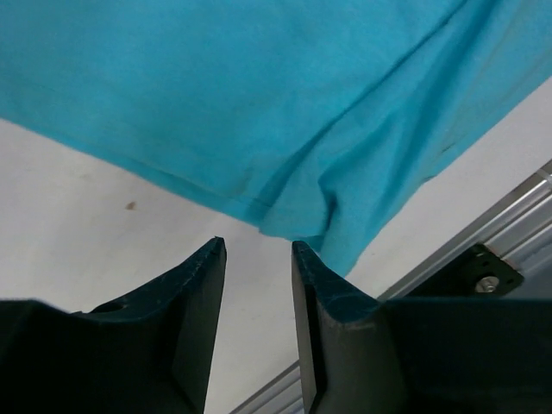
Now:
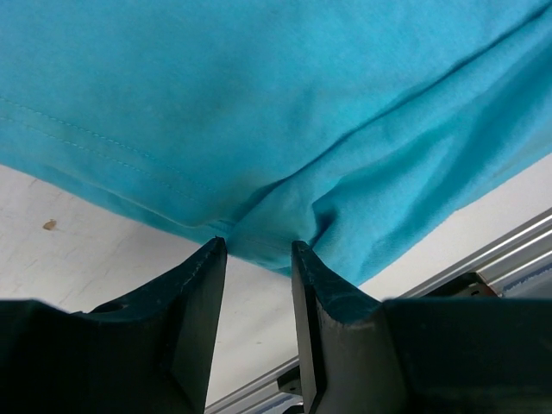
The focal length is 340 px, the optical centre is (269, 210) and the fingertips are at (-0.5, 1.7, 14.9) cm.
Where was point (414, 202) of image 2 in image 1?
[391, 170]
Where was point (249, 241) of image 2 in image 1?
[276, 217]
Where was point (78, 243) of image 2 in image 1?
[149, 220]
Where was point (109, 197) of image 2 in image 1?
[169, 178]
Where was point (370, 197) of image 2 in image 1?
[358, 170]
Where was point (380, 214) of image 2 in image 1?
[368, 182]
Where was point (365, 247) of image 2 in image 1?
[364, 213]
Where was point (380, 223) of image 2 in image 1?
[370, 190]
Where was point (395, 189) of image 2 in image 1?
[375, 161]
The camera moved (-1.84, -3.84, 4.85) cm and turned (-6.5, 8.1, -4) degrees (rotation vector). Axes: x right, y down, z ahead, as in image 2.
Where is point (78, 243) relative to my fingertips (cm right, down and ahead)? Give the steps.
Match in image 1: (149, 220)
Lens distortion: small
Without the rotation = (149, 220) rotated by (6.5, -8.1, 4) degrees = (92, 170)
Parallax in y = 170 - 243 = -73 px
Pixels from centre = 170 - 210 = -40 px
Depth = (focal length * move down - pixels from centre * move ahead) / parallax = (340 * (-3.84) - (-40) * 4.85) / (-73) = (-1305.6 - (-194)) / (-73) = -1111.6 / (-73) = 15.2 cm
Right of the camera = (x - centre x) * depth / focal length = (78 - 269) * 15.2 / 340 = -8.5 cm
Down from the camera = (y - centre y) * depth / focal length = (243 - 210) * 15.2 / 340 = 1.5 cm
Offset = (right, down, depth) - fingertips = (-8.5, 1.5, 15.2) - (-0.5, 1.7, 14.9) = (-8.0, -0.2, 0.3) cm
Between the fingers? no
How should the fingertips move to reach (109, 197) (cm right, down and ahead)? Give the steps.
Match in image 1: (169, 178)
Lens distortion: small
Without the rotation = (169, 178) rotated by (6.5, -8.1, 4) degrees = (116, 126)
Parallax in y = 126 - 197 = -71 px
Pixels from centre = 126 - 210 = -84 px
Depth = (focal length * move down - pixels from centre * move ahead) / parallax = (340 * (-3.84) - (-84) * 4.85) / (-71) = (-1305.6 - (-407.4)) / (-71) = -898.2 / (-71) = 12.7 cm
Right of the camera = (x - centre x) * depth / focal length = (109 - 269) * 12.7 / 340 = -6.0 cm
Down from the camera = (y - centre y) * depth / focal length = (197 - 210) * 12.7 / 340 = -0.5 cm
Offset = (right, down, depth) - fingertips = (-6.0, -0.5, 12.7) - (-0.5, 1.7, 14.9) = (-5.5, -2.2, -2.2) cm
Between the fingers? no
